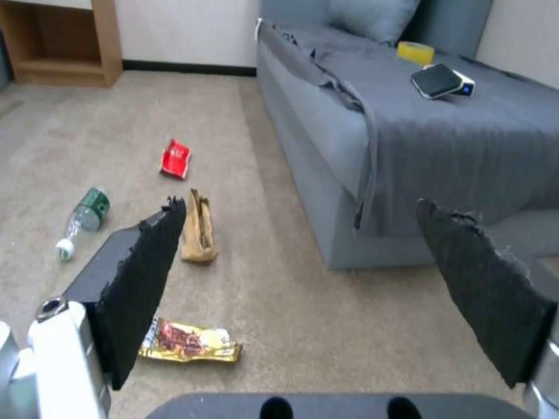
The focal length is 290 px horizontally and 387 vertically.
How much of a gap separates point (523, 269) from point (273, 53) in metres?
1.18

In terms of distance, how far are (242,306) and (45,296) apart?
15.35 inches

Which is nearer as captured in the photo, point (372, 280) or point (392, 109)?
point (392, 109)

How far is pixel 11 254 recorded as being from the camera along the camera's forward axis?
0.62m

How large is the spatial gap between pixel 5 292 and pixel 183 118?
842 mm

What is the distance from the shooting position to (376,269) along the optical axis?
0.70 m

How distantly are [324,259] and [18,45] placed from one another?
5.452 ft

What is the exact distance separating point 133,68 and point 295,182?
4.504ft

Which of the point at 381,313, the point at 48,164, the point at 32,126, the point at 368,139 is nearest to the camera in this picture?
the point at 368,139

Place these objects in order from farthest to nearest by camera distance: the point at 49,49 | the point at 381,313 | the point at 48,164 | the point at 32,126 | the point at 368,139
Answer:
the point at 49,49
the point at 32,126
the point at 48,164
the point at 381,313
the point at 368,139

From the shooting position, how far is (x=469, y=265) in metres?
0.10

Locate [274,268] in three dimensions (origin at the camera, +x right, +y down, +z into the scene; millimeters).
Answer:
(-14, 105, 675)

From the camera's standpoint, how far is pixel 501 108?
626mm

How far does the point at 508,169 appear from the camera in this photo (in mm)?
581

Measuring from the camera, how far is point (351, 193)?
56.4 cm

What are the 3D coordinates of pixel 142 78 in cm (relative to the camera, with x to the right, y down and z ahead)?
(-80.2, -57.4, 163.7)

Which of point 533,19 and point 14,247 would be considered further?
point 533,19

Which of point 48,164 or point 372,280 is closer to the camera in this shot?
point 372,280

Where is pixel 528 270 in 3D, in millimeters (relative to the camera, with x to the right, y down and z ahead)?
(73, 13, 82)

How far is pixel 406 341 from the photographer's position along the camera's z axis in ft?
1.86

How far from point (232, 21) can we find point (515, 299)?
193.2 cm

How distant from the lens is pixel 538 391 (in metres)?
0.08

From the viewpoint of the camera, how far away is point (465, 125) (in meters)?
0.53
